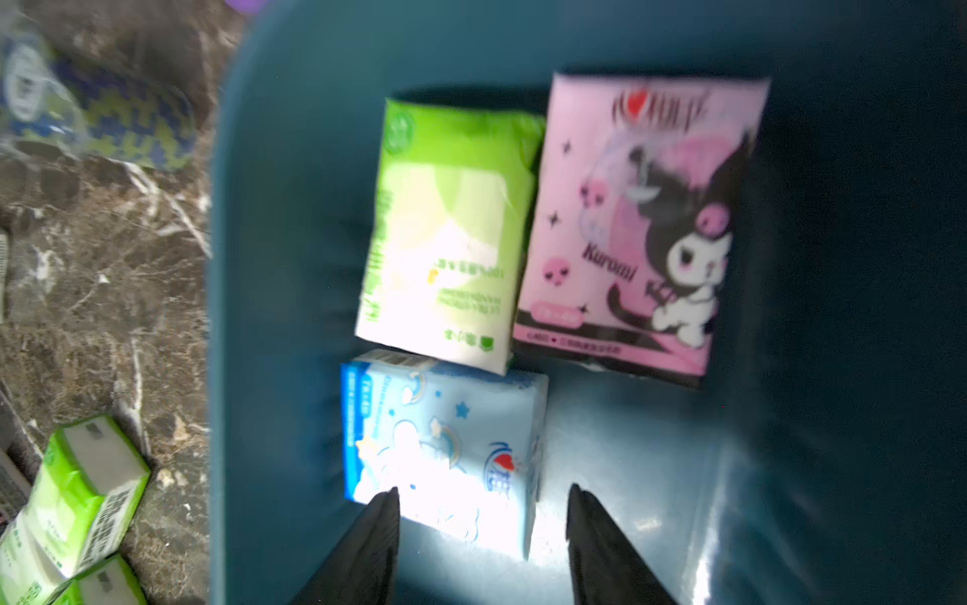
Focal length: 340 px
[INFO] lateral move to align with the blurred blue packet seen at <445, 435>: left 1.2 centimetres
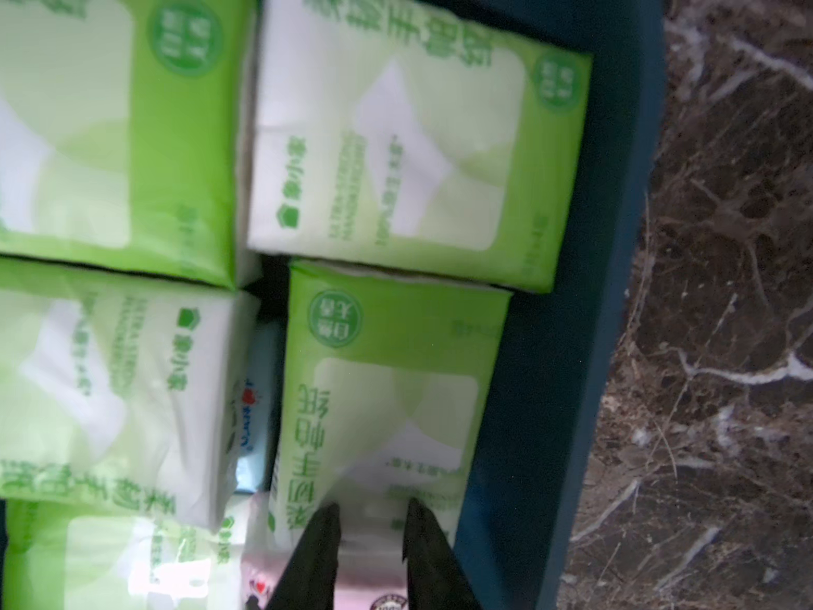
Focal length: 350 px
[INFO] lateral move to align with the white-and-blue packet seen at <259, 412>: left 3.3 centimetres
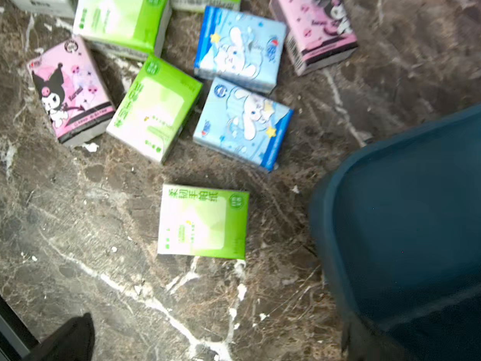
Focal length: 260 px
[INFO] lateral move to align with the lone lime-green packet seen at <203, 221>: left 1.1 centimetres
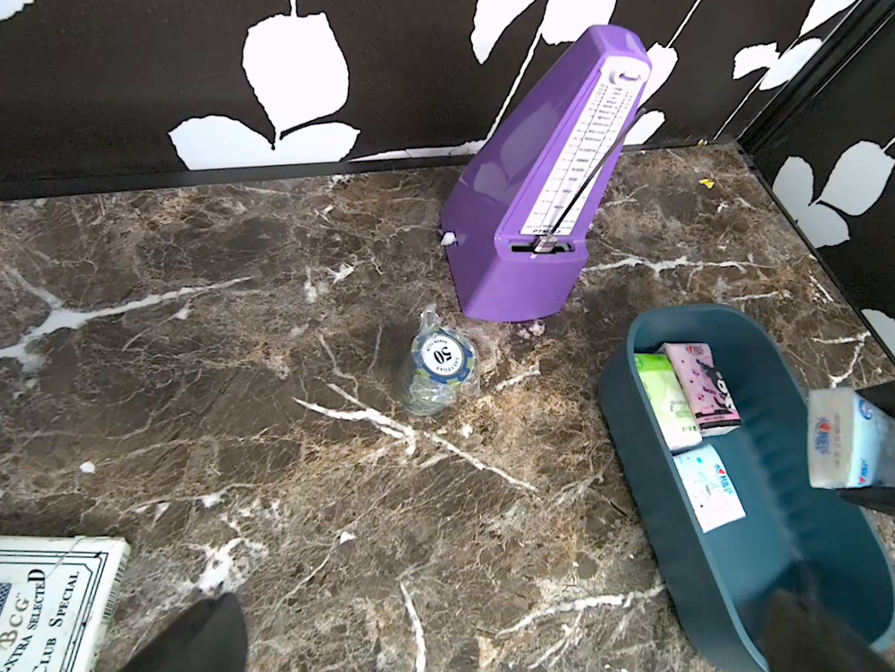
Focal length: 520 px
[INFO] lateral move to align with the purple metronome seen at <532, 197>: right 1.2 centimetres
